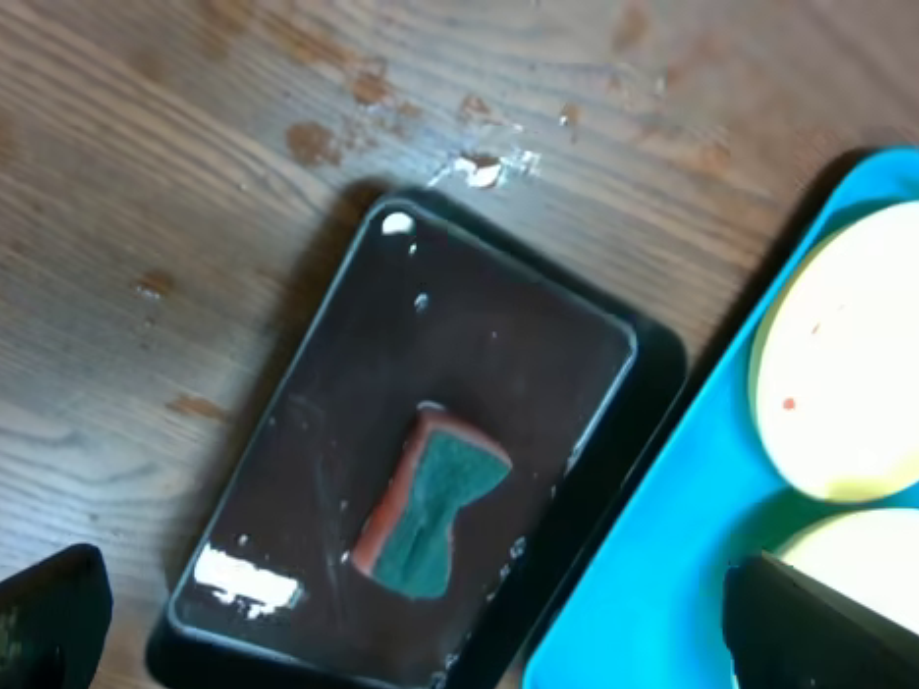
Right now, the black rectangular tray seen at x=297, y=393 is 9.1 inches from the gripper tips.
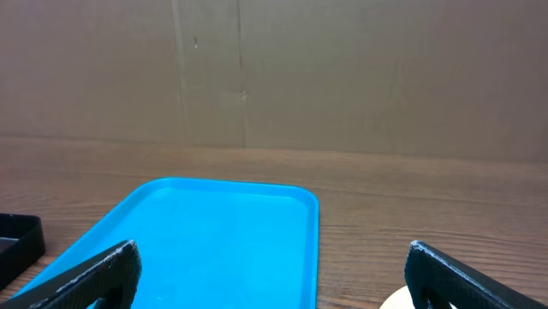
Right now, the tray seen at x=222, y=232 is 12.0 inches from the gripper tips.
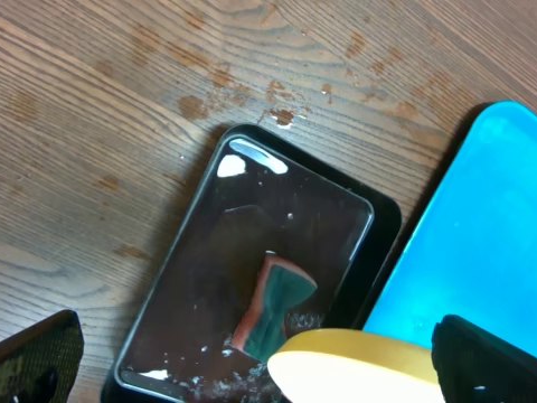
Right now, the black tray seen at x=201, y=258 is 9.6 inches from the gripper tips.
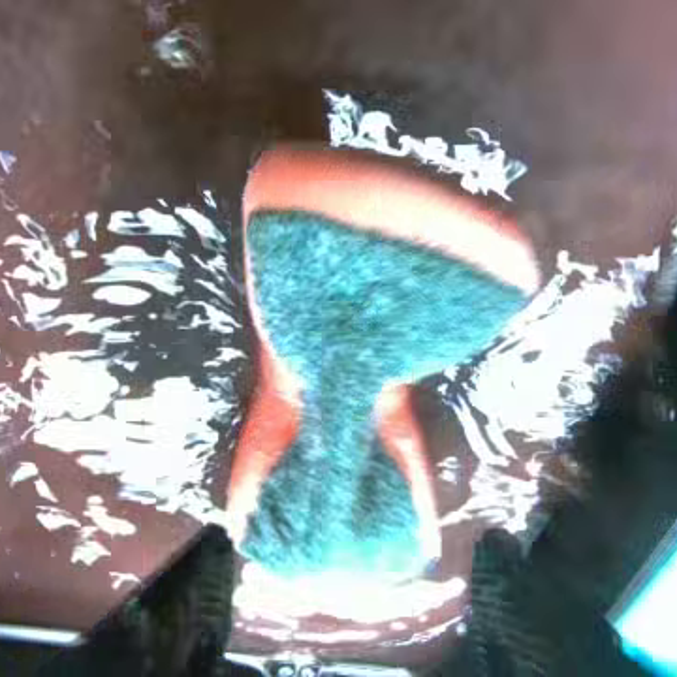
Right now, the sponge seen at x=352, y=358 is 1.2 inches from the gripper tips.
